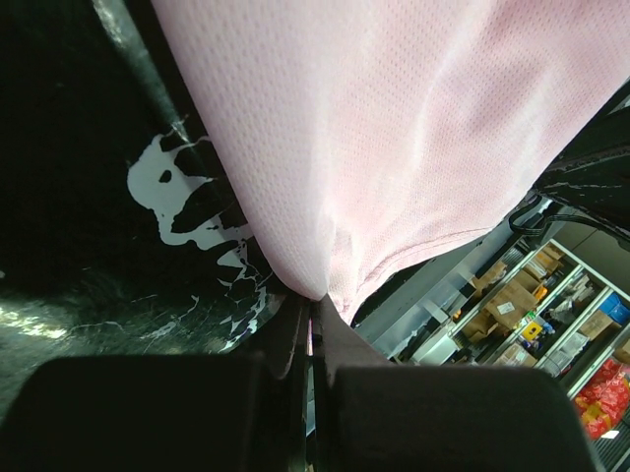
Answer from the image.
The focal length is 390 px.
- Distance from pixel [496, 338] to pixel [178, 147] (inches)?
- 152.3 inches
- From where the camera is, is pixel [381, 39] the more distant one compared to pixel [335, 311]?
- no
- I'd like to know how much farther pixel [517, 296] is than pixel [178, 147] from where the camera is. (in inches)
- 133.7 inches
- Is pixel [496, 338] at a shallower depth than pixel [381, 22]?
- no
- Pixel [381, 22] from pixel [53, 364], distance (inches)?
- 3.0 inches
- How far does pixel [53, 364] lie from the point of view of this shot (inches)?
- 1.3 inches
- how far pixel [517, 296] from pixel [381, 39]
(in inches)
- 152.6 inches
